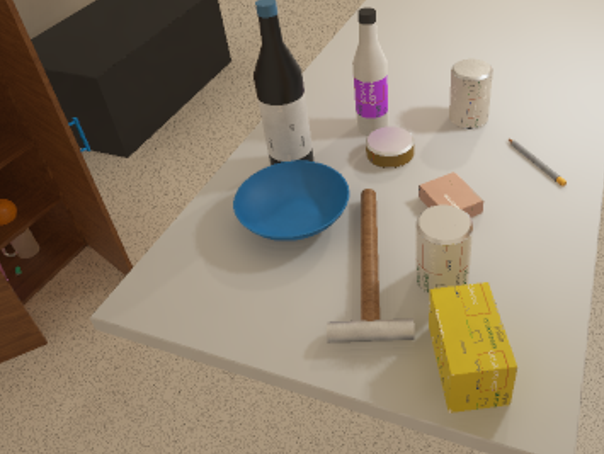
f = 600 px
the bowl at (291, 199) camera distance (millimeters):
989
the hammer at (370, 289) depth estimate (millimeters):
804
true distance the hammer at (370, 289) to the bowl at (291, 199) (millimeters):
250
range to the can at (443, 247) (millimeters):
738
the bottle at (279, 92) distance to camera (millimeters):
914
